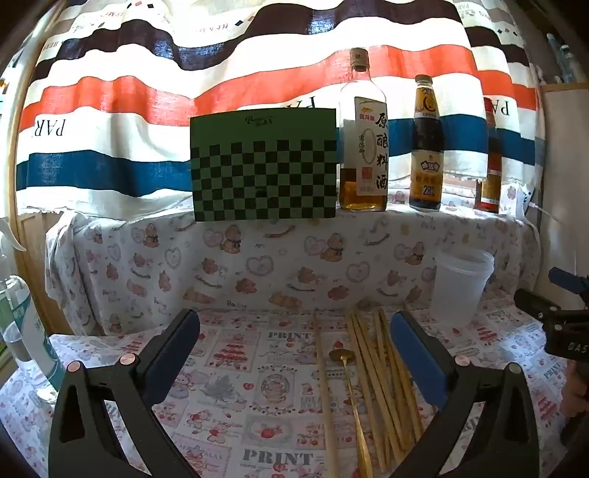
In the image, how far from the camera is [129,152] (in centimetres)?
26.2

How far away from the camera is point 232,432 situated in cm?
13.7

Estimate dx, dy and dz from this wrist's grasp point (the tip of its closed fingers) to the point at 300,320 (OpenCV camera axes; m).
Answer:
(0.011, 0.071, 0.178)

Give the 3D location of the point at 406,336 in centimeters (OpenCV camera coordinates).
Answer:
(5.0, 4.0, 8.6)

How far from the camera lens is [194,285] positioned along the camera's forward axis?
0.305 meters

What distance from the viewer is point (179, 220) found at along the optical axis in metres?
0.288

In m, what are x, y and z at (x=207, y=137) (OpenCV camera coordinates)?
(-0.100, -0.127, 0.230)

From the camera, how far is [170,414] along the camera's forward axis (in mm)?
143

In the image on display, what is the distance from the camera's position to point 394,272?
1.024 ft

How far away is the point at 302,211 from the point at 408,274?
0.633ft

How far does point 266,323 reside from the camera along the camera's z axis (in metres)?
0.303

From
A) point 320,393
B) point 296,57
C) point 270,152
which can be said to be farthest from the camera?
point 296,57

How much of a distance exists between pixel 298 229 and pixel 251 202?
0.069 metres

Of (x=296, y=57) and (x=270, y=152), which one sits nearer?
(x=270, y=152)

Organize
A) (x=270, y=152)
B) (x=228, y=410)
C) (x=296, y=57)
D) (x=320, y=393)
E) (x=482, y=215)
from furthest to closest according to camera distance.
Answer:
(x=482, y=215)
(x=296, y=57)
(x=270, y=152)
(x=320, y=393)
(x=228, y=410)

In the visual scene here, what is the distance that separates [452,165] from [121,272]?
59.5cm

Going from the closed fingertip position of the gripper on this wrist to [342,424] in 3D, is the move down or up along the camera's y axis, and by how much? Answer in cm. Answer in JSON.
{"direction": "down", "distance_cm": 11.8}

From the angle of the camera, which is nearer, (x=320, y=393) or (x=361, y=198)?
(x=320, y=393)

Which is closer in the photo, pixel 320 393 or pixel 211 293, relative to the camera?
pixel 320 393

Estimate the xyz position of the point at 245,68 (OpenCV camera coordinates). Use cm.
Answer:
(-7.2, -26.8, 26.0)

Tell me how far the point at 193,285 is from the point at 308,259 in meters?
0.170

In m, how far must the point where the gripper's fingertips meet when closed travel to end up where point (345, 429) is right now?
0.129

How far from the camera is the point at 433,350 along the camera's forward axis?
0.221 ft

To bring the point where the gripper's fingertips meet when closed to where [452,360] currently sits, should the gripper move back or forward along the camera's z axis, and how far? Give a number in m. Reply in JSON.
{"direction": "back", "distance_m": 0.071}

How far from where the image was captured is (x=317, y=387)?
0.630 ft

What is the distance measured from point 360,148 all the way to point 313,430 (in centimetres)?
32.0

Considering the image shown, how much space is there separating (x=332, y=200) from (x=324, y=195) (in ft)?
0.039
